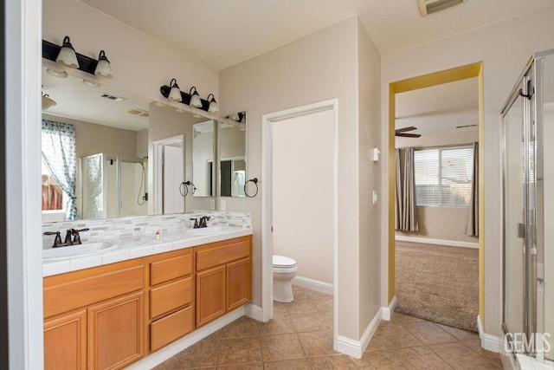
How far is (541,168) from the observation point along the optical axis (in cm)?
143

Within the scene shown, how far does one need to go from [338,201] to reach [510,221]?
1.25 metres

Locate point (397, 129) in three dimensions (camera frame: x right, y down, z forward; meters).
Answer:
(2.50, -1.15, 5.51)

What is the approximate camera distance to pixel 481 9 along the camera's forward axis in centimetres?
205

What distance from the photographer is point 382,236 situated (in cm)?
274

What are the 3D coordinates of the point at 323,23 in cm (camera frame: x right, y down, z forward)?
(39, -134, 222)

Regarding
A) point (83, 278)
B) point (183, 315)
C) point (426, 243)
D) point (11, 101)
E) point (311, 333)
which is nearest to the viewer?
point (11, 101)

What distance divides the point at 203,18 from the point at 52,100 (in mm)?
1266

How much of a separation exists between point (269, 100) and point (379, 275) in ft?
6.77

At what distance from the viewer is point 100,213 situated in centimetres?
205

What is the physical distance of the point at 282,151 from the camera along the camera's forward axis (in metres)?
3.74

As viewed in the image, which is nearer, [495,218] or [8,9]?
[8,9]

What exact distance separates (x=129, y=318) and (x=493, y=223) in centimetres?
284

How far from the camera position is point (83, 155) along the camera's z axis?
6.57 ft

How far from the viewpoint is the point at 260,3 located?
1975mm

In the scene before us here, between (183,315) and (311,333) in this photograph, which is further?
(311,333)

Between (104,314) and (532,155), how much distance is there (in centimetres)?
267

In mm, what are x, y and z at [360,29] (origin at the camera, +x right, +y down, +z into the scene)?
(679, -1259, 2164)

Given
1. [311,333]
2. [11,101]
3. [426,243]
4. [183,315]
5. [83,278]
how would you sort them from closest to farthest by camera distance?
[11,101]
[83,278]
[183,315]
[311,333]
[426,243]

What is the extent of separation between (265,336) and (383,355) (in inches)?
38.2

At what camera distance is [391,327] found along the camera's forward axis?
254 centimetres

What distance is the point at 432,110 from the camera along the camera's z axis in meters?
4.58
